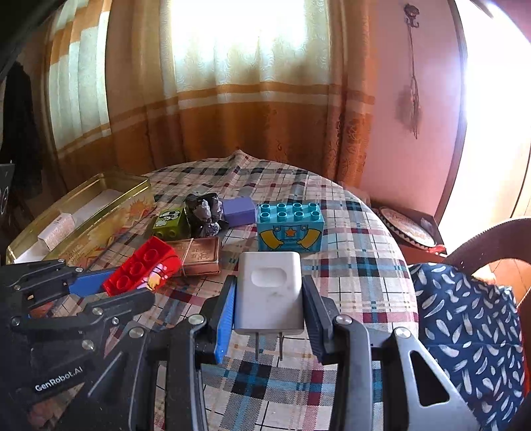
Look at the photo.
To stretch a string straight from the camera to one object, which needs the longer string, the white plug adapter or the purple block seen at (239, 206)?

the purple block

If this photo were flipped upside down, would the white plug adapter appear above the purple block seen at (239, 206)?

yes

Suppose both were swapped for identical balls at the same spots. Which ball would appear larger, the purple block seen at (239, 206) or the white plug adapter?

the white plug adapter

